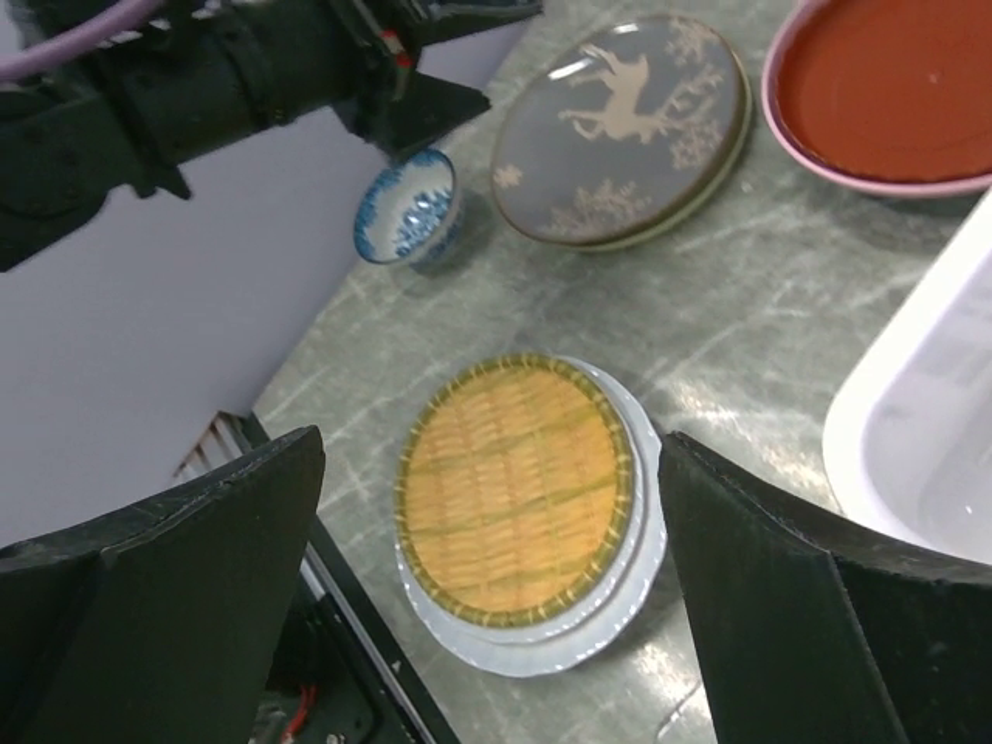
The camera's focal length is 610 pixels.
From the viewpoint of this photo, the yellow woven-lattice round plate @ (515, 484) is 16 inches away.
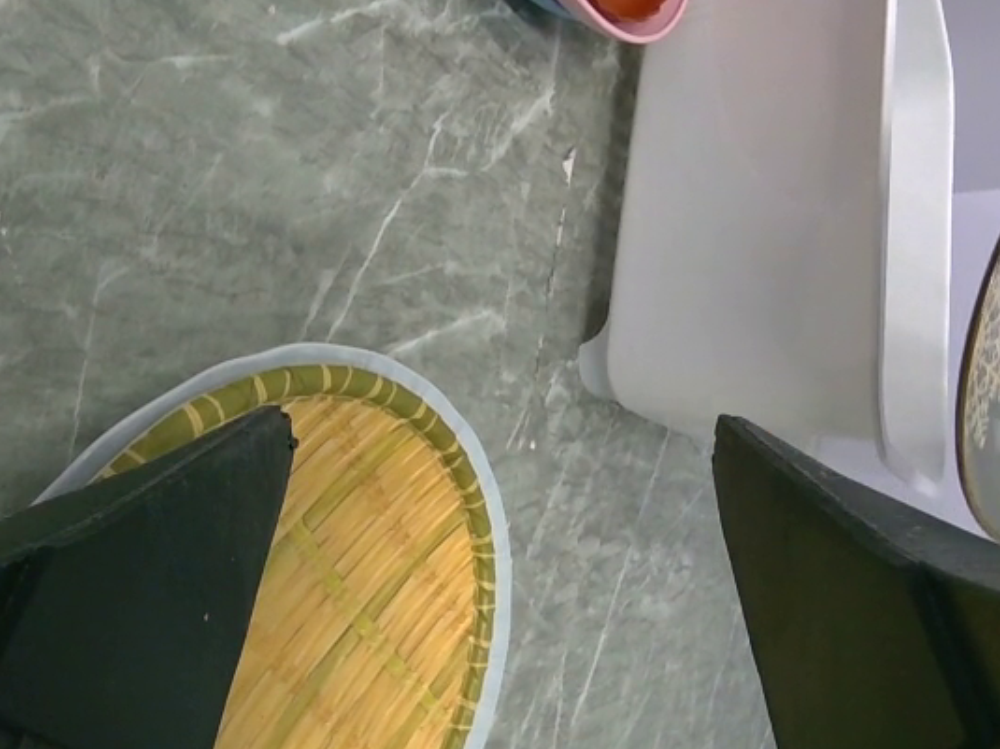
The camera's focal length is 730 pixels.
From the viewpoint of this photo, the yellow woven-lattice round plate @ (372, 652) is 10 inches away.
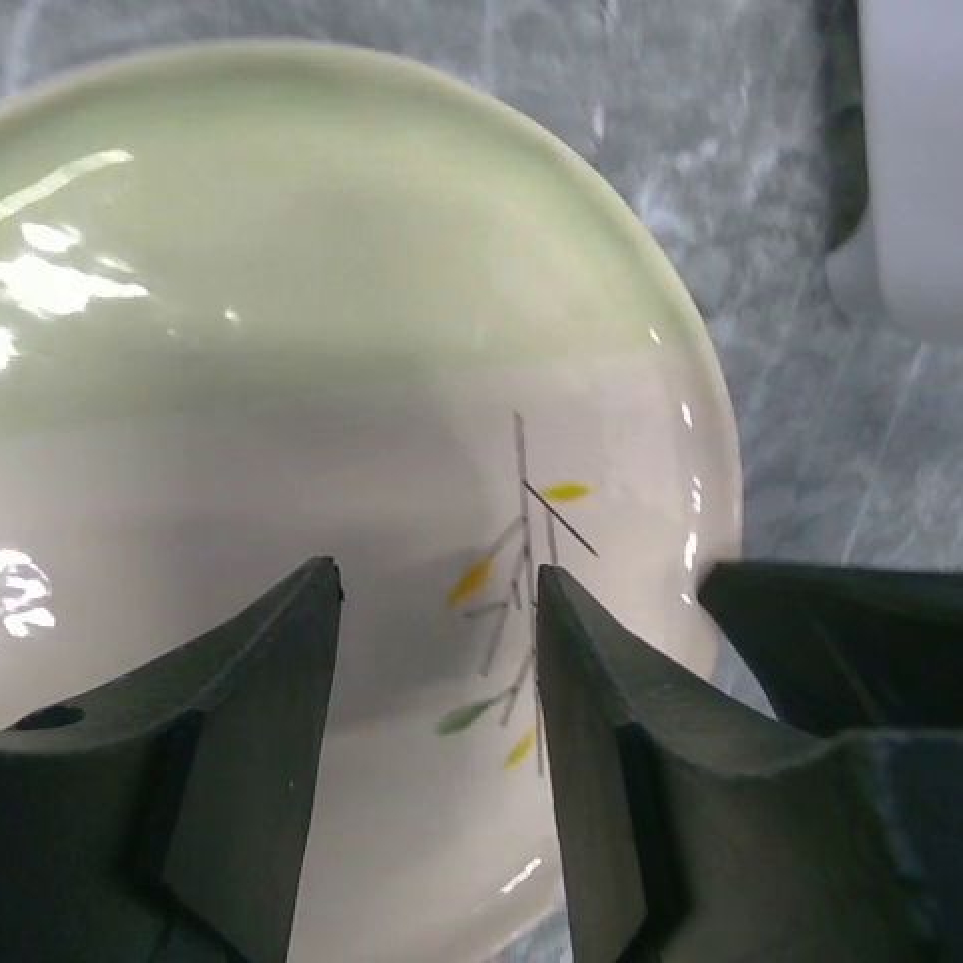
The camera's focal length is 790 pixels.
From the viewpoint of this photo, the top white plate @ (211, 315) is 6 inches away.
